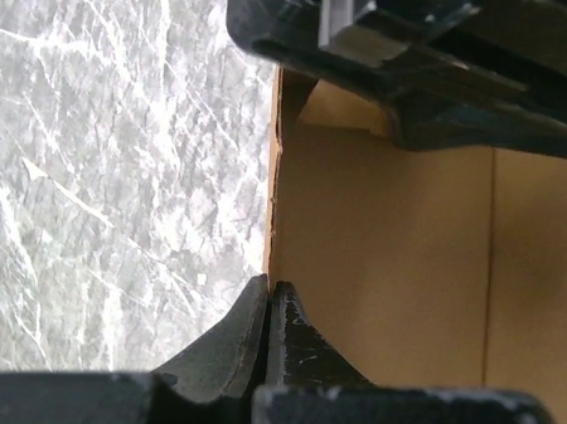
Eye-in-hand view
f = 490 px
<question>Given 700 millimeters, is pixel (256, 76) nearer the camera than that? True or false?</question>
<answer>True.</answer>
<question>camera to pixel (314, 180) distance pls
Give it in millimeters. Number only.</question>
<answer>178</answer>
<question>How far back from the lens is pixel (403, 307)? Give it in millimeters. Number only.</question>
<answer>180</answer>
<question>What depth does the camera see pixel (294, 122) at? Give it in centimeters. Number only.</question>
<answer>17.6</answer>
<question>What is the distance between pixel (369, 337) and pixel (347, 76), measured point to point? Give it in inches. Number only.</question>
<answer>4.8</answer>
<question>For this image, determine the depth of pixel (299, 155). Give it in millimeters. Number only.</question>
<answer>177</answer>
